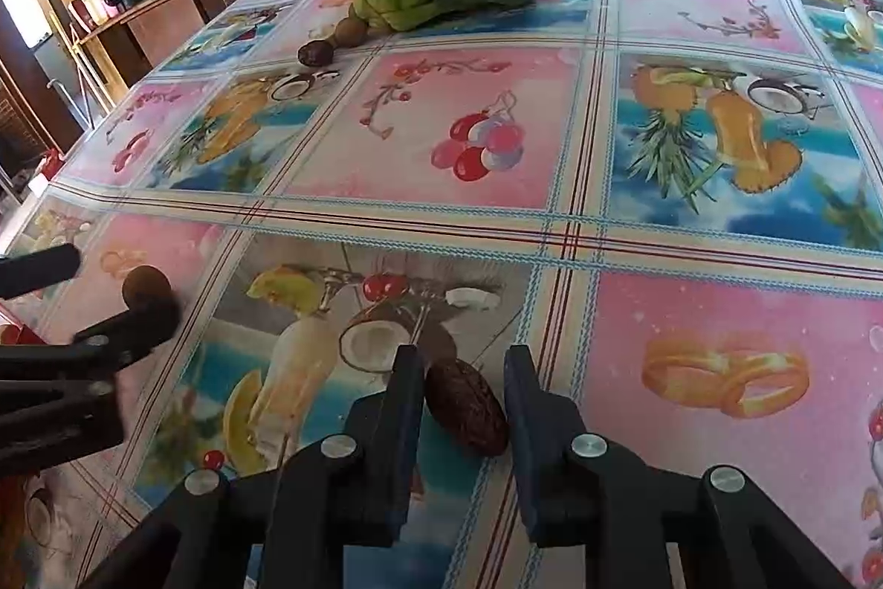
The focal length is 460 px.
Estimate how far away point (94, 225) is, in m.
0.24
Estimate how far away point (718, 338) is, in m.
0.12
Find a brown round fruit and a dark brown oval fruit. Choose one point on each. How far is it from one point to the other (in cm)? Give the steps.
Brown round fruit: at (143, 286), depth ~ 16.5 cm
Dark brown oval fruit: at (458, 393), depth ~ 11.9 cm
Gap in the image plane ~ 14.0 cm
Depth gap = 16.5 - 11.9 = 4.6 cm
Straight-line distance = sqrt(gap in the image plane**2 + depth gap**2) = sqrt(14.0**2 + 4.6**2) = 14.7 cm
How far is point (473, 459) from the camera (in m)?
0.12
